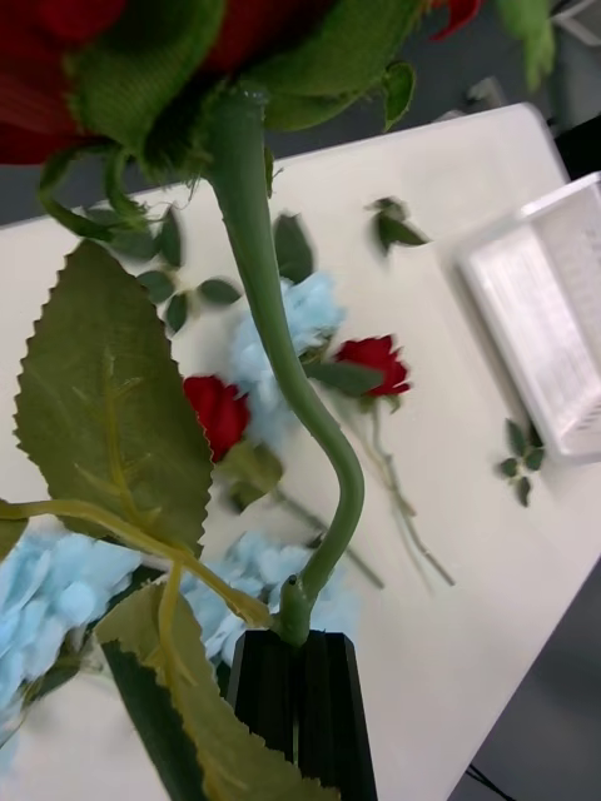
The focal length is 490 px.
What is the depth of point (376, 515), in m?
0.560
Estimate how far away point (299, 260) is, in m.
0.546
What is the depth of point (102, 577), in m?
0.335
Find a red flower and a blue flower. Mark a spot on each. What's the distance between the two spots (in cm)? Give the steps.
Red flower: pixel (224, 416), depth ≈ 41.6 cm
Blue flower: pixel (312, 313), depth ≈ 46.1 cm
Offset across the image ≈ 12.1 cm
Depth offset = 46.1 - 41.6 = 4.5 cm
Straight-line distance = √(offset across the image² + depth offset²) = √(12.1² + 4.5²) = 12.9 cm
